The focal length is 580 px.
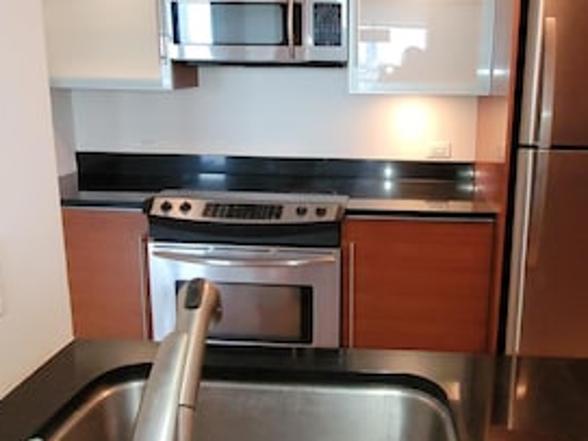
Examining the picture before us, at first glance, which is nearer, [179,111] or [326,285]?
[326,285]

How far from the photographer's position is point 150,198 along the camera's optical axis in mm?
2444

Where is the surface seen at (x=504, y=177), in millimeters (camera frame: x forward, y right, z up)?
(2038, 775, 159)

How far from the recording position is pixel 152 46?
2.60 meters

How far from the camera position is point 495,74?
2.15 meters

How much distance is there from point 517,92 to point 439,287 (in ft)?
2.72

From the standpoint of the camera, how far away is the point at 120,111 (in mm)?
2953

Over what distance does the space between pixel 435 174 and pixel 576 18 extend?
1069 millimetres

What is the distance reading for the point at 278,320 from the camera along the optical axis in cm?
247

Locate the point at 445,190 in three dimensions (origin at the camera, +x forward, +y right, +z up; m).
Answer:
(2.62, 0.71, 0.14)

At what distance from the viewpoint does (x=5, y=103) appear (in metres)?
0.85

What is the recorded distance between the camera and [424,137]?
106 inches

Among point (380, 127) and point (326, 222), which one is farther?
point (380, 127)

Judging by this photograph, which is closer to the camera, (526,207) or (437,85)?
(526,207)

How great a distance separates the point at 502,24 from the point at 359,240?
99cm

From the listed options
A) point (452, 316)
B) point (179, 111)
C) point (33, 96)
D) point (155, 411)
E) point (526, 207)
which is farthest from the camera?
point (179, 111)

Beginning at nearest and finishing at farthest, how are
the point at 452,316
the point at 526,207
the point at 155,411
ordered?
the point at 155,411 → the point at 526,207 → the point at 452,316

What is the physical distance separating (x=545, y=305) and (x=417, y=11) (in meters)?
1.30

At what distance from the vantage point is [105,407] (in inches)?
40.3

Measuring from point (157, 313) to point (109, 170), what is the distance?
893 mm

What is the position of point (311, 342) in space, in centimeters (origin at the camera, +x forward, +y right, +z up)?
(247, 9, -50)

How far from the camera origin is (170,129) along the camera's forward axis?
293cm

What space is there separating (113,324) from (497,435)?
205 centimetres
